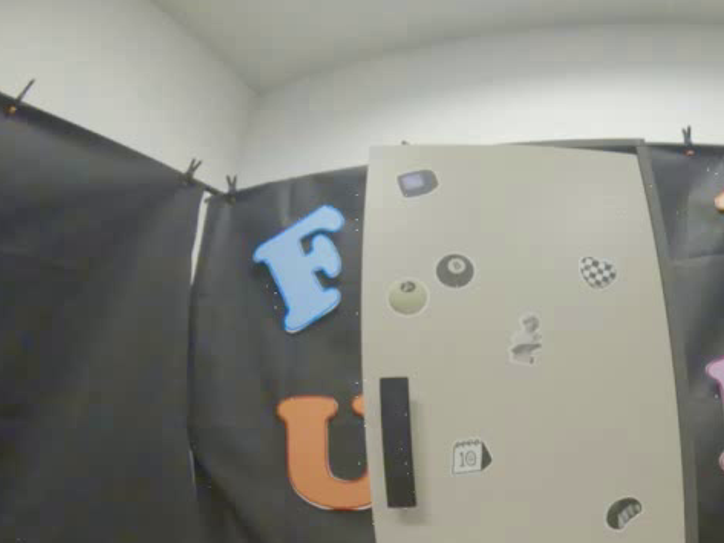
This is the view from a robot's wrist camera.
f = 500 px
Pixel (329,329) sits 1194 millimeters from the camera.
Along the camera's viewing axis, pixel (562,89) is 1631 millimeters out.
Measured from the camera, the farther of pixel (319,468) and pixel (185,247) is pixel (185,247).
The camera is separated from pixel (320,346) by 1187 millimeters.
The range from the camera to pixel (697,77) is 1402 millimeters.
